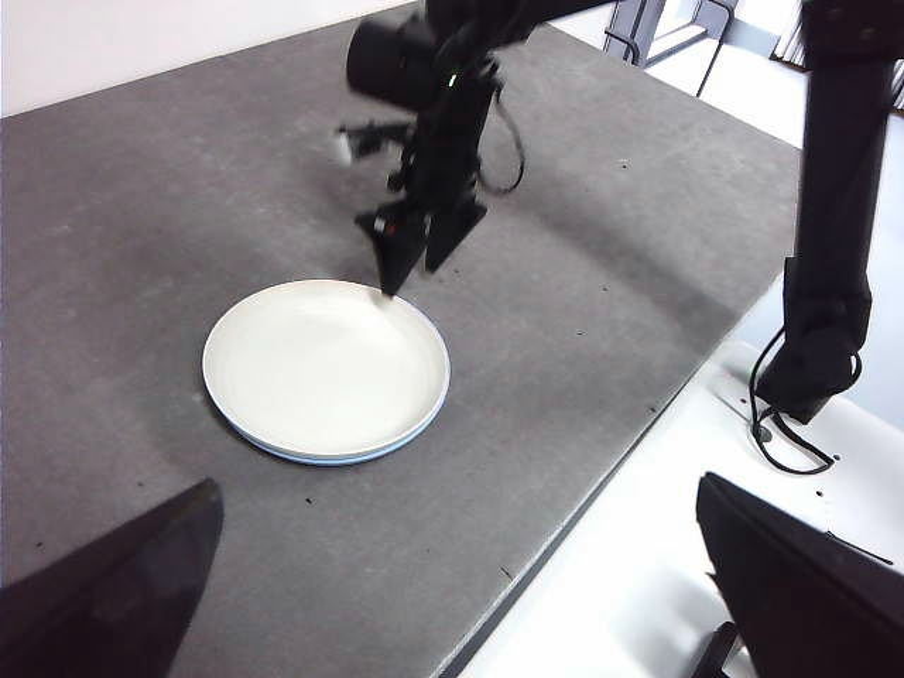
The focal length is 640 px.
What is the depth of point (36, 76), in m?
0.761
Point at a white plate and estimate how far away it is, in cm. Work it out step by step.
Location: (328, 370)
Endpoints: (204, 372), (449, 372)
Apparent span = 449 − 204 = 245 px
True span ≈ 20.8 cm
Depth = focal length × true span / apparent span = 640 × 20.8 / 245 = 54.3 cm
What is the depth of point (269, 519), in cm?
48.0
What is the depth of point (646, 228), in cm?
79.6
